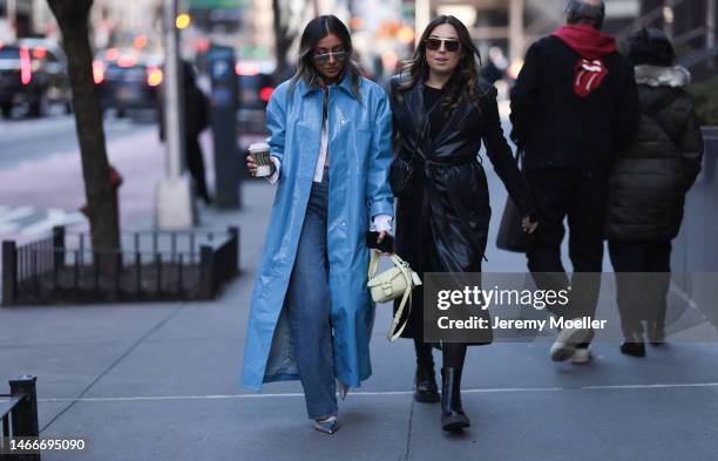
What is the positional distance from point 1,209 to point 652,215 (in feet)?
33.1

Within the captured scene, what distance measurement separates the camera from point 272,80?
75.3 ft

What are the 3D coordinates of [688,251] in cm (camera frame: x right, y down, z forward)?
(202, 13, 773)

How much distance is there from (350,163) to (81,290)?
159 inches

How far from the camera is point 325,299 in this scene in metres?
5.30

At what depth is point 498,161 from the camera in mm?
5586

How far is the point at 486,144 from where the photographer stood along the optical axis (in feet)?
18.3

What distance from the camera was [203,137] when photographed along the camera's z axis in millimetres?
29203

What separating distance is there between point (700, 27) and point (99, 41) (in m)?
61.2

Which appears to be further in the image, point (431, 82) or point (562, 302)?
point (562, 302)

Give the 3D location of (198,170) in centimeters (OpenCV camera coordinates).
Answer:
(-190, -71, 1494)

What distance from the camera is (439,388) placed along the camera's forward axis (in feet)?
20.2

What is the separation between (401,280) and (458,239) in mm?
347

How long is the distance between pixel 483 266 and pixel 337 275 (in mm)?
4789

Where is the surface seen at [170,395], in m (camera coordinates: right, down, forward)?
(-0.92, 0.81, 6.16)

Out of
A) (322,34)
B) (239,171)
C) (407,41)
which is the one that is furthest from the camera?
(407,41)

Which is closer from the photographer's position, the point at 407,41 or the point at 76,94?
the point at 76,94

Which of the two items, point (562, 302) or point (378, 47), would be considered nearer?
point (562, 302)

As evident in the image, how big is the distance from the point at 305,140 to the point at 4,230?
8.39 m

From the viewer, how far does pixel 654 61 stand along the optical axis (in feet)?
21.8

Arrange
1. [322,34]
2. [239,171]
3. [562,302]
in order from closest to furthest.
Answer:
[322,34] → [562,302] → [239,171]

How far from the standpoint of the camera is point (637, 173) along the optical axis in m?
6.54

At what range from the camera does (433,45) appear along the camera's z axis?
17.6 ft
